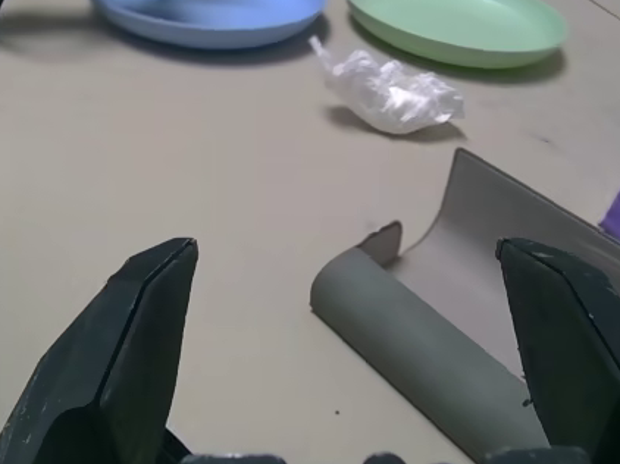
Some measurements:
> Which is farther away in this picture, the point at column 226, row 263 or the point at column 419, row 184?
The point at column 419, row 184
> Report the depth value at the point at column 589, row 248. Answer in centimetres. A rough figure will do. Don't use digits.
Twenty-three centimetres
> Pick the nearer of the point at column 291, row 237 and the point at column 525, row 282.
The point at column 525, row 282
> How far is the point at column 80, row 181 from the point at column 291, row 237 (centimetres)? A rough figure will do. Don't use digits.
Eleven centimetres
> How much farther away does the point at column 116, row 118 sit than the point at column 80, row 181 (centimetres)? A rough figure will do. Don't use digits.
Five centimetres
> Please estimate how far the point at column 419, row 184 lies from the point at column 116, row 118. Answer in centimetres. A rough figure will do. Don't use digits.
Seventeen centimetres
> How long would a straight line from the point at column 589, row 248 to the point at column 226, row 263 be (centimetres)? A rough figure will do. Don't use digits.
Fifteen centimetres
